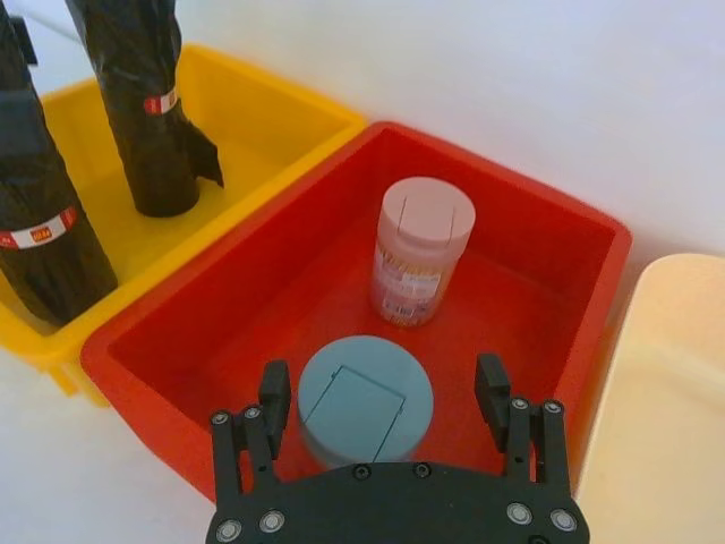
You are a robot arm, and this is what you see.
The real-world distance between the blue-lidded jar at (364, 414) and the spot at pixel (332, 367) is approximately 2.1 centimeters.
Of the blue-lidded jar at (364, 414) and the spot at pixel (238, 302), the lower depth value goes to the blue-lidded jar at (364, 414).
The pink bottle at (420, 249) has a depth from the camera of 22.4 centimeters.
Measured from the camera, the spot at pixel (332, 367) is 16.5 centimeters away.
The photo places the red-and-white label at (39, 235) at a depth of 20.5 centimeters.
The distance from the pink bottle at (420, 249) to the spot at pixel (111, 520) is 19.4 centimeters.
